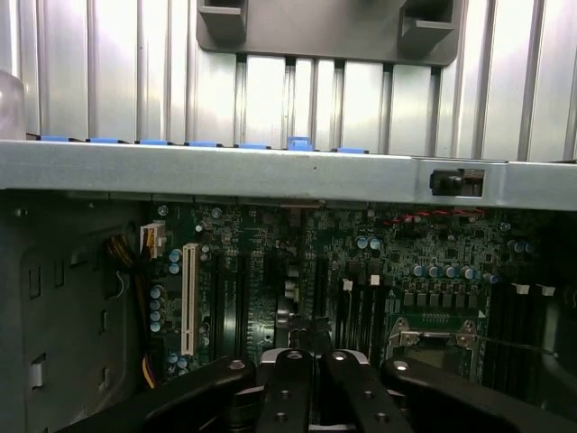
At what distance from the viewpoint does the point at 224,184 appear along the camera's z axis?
0.12 meters

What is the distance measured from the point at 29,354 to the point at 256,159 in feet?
0.45

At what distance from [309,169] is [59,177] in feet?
0.29

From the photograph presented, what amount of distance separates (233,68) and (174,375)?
0.829 ft

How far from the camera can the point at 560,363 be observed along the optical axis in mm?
277

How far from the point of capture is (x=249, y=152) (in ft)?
0.41

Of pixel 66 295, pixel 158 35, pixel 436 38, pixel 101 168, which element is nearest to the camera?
pixel 101 168

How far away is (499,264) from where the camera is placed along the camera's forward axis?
0.927ft

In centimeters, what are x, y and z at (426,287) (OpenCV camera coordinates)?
(11.1, 5.3, 28.3)

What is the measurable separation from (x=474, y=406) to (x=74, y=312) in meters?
0.19

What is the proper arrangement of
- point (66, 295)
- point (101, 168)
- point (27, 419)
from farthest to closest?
point (66, 295) > point (27, 419) > point (101, 168)

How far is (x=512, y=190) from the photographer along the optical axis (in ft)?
0.42

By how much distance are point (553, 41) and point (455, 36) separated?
0.08m

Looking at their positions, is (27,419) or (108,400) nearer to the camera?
(27,419)

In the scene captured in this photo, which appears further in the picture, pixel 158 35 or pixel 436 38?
pixel 158 35

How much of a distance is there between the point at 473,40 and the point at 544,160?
11.6cm

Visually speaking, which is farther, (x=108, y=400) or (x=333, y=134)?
(x=333, y=134)

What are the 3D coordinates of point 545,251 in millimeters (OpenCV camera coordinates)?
(208, 24, 282)

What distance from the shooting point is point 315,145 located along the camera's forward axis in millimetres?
290

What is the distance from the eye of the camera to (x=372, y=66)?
0.944 ft

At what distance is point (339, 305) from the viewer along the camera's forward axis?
282 millimetres

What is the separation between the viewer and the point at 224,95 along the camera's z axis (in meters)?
0.29

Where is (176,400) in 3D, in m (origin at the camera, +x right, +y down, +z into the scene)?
(-0.026, 0.043, 0.084)
